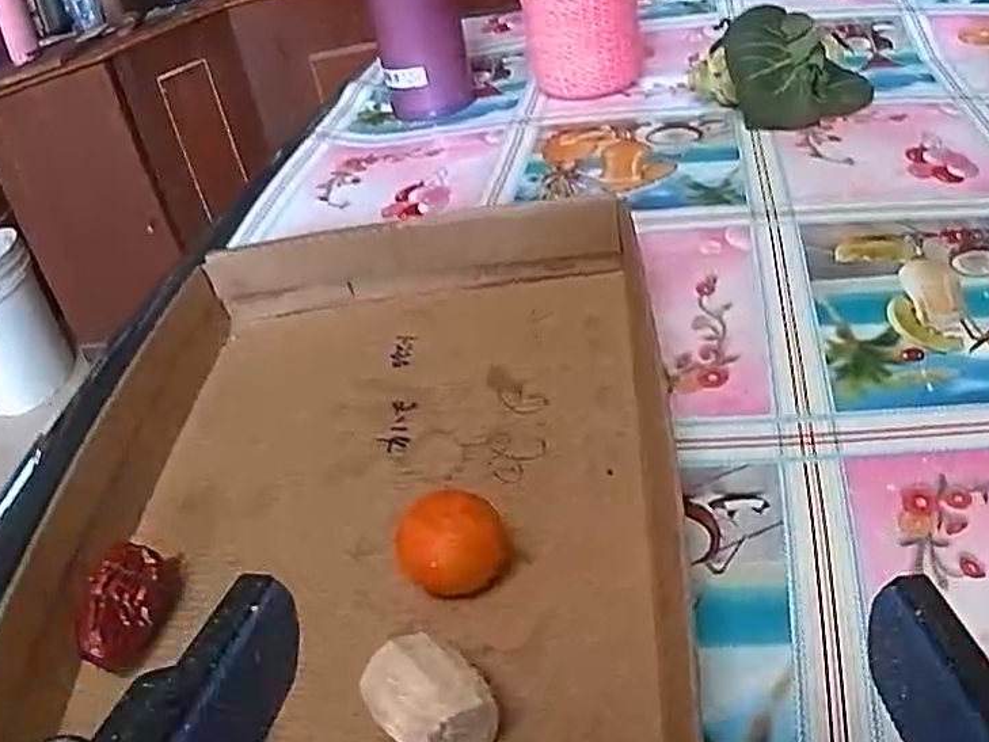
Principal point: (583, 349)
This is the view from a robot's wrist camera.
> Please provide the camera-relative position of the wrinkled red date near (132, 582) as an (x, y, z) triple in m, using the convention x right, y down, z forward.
[-0.146, 0.074, 0.234]
